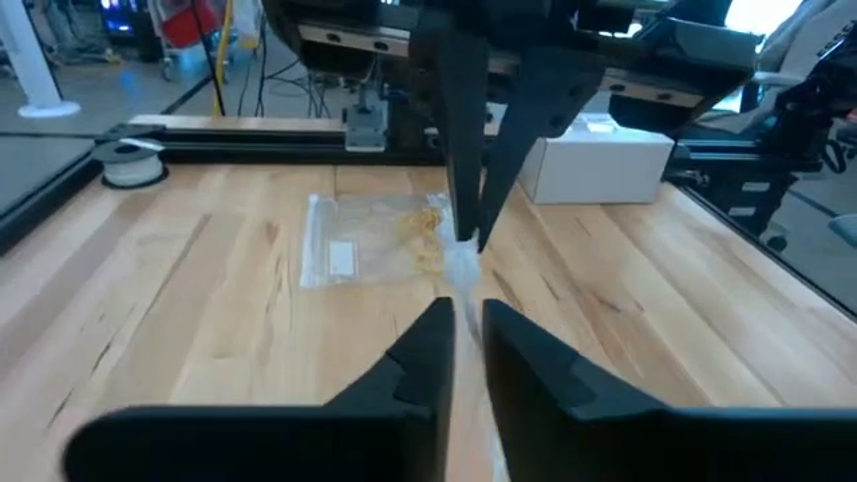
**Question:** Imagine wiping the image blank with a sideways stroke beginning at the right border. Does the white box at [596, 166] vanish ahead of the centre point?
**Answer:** yes

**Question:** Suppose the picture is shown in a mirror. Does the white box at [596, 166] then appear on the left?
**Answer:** yes

